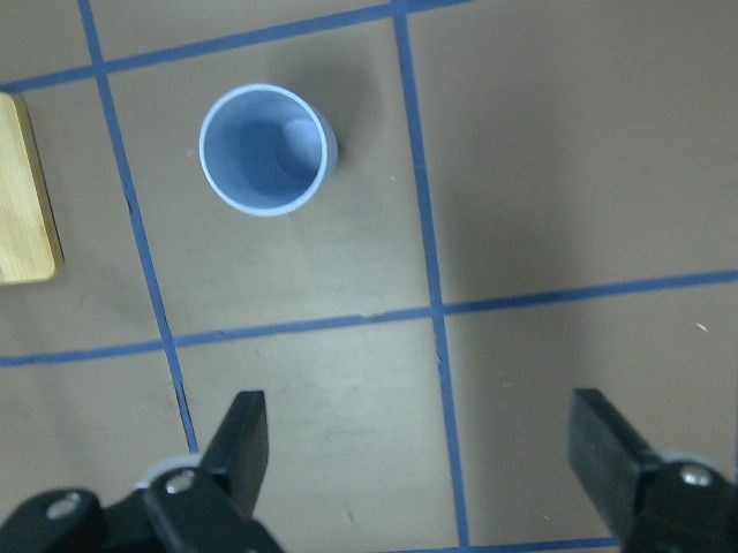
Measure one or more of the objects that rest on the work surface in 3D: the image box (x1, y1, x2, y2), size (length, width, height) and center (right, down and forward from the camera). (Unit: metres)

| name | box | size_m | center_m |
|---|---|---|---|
| blue cup | [199, 84, 338, 217] | [0.077, 0.076, 0.105] | [-0.059, -0.088, 0.376] |

